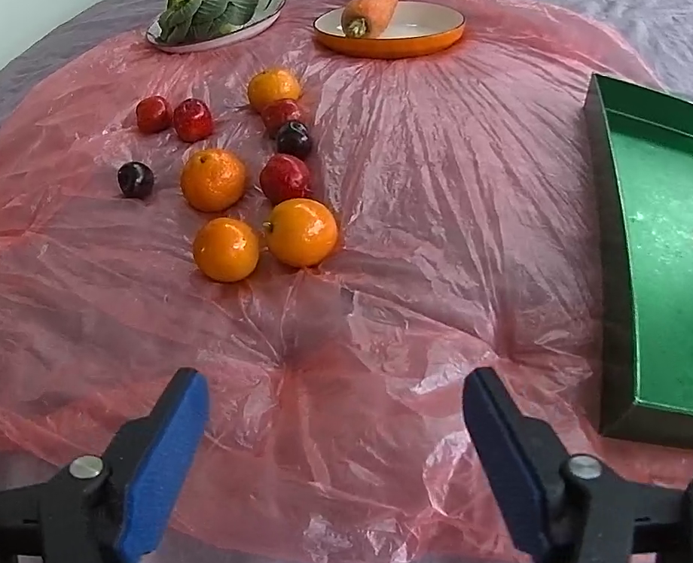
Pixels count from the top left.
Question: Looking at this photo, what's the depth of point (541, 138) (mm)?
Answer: ~312 mm.

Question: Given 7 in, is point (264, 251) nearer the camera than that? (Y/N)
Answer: N.

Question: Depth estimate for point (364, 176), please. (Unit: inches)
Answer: ~11.4 in.

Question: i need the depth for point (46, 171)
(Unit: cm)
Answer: ~32.8 cm.

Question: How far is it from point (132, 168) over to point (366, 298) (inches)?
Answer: ~7.9 in.

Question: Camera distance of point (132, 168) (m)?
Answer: ~0.305 m.

